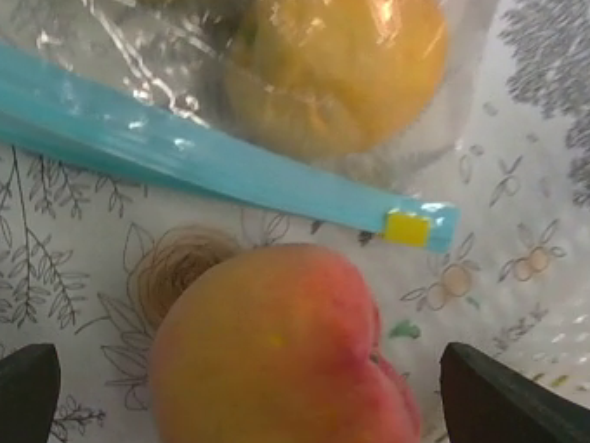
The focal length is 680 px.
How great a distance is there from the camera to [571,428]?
0.096 meters

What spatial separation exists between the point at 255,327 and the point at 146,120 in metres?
0.084

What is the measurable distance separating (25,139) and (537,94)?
18.3cm

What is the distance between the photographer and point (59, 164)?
20.9 cm

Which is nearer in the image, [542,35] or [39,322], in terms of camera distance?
[39,322]

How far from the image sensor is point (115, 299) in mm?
217

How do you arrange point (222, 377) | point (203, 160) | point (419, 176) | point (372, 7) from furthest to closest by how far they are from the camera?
1. point (419, 176)
2. point (203, 160)
3. point (372, 7)
4. point (222, 377)

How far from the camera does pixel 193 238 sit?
0.224m

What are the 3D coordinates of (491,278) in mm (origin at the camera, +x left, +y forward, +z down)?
(-74, 262, 22)

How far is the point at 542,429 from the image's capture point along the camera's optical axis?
0.097 m

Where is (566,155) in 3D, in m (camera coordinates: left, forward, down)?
(-0.103, 0.269, -0.025)

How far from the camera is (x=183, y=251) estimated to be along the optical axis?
0.732 feet

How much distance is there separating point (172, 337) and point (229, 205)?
66 millimetres

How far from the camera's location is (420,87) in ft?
0.678

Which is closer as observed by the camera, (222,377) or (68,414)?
(222,377)

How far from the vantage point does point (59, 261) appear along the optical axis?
0.691 feet

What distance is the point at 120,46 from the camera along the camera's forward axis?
0.213 m

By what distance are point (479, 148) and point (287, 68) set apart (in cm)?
9.4

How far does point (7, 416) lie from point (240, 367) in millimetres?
58

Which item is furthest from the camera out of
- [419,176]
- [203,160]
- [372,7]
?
[419,176]

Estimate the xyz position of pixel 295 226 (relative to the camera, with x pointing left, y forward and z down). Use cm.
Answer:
(0.0, 23.5, 0.2)

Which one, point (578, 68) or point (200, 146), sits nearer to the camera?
point (200, 146)

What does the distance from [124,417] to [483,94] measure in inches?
6.72
